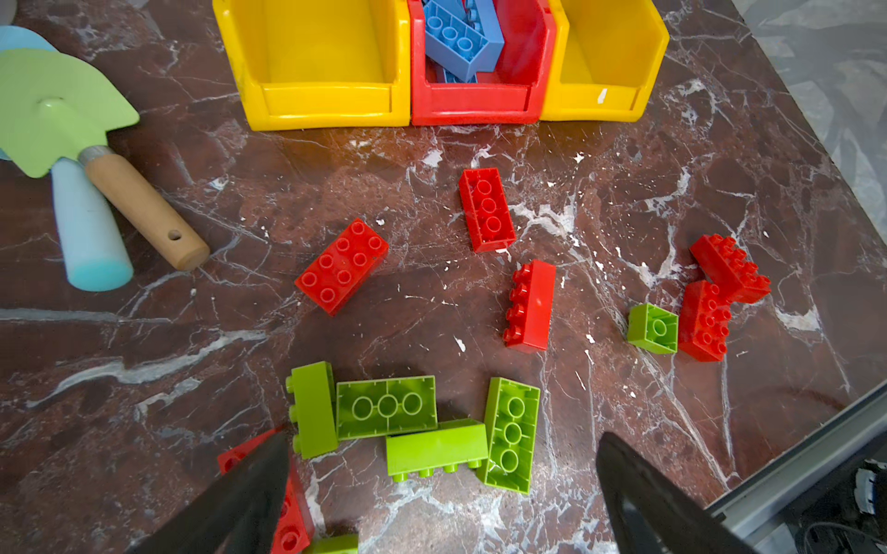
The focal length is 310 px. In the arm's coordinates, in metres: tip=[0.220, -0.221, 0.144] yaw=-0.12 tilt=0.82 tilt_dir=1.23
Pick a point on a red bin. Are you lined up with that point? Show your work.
Red bin: pixel (506, 97)
Going straight down, the gripper lands at: (397, 419)
Gap right in the picture ≈ 0.083 m
Gap up in the picture ≈ 0.243 m
Picture right, in the arm's axes = (cos(yaw), sin(yaw)) = (cos(-0.12), sin(-0.12)) = (0.993, -0.120)
Picture up, in the arm's axes = (-sin(yaw), cos(yaw)) = (0.120, 0.993)
Move = gap right × picture right + gap up × picture up = 0.083 × (0.993, -0.120) + 0.243 × (0.120, 0.993) = (0.112, 0.231) m
Target = tip + move = (0.220, -0.221) + (0.112, 0.231) = (0.332, 0.010) m
Distance to move = √(0.112² + 0.231²) = 0.257 m
Lined up (within 0.02 m)? 0.257 ≥ 0.02, so no
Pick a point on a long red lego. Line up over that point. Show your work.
Long red lego: pixel (337, 273)
Going straight down, the gripper lands at: (397, 419)
Gap right in the picture ≈ -0.046 m
Gap up in the picture ≈ 0.089 m
Picture right, in the arm's axes = (cos(yaw), sin(yaw)) = (cos(-0.12), sin(-0.12)) = (0.993, -0.120)
Picture up, in the arm's axes = (-sin(yaw), cos(yaw)) = (0.120, 0.993)
Move = gap right × picture right + gap up × picture up = -0.046 × (0.993, -0.120) + 0.089 × (0.120, 0.993) = (-0.035, 0.094) m
Target = tip + move = (0.220, -0.221) + (-0.035, 0.094) = (0.185, -0.127) m
Distance to move = √((-0.035)² + 0.094²) = 0.100 m
Lined up to begin with (within 0.02 m)? 0.100 ≥ 0.02, so no
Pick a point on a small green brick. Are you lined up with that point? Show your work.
Small green brick: pixel (651, 322)
Going straight down, the gripper lands at: (397, 419)
Gap right in the picture ≈ 0.215 m
Gap up in the picture ≈ 0.067 m
Picture right, in the arm's axes = (cos(yaw), sin(yaw)) = (cos(-0.12), sin(-0.12)) = (0.993, -0.120)
Picture up, in the arm's axes = (-sin(yaw), cos(yaw)) = (0.120, 0.993)
Move = gap right × picture right + gap up × picture up = 0.215 × (0.993, -0.120) + 0.067 × (0.120, 0.993) = (0.222, 0.041) m
Target = tip + move = (0.220, -0.221) + (0.222, 0.041) = (0.442, -0.180) m
Distance to move = √(0.222² + 0.041²) = 0.226 m
Lined up (within 0.02 m)? 0.226 ≥ 0.02, so no
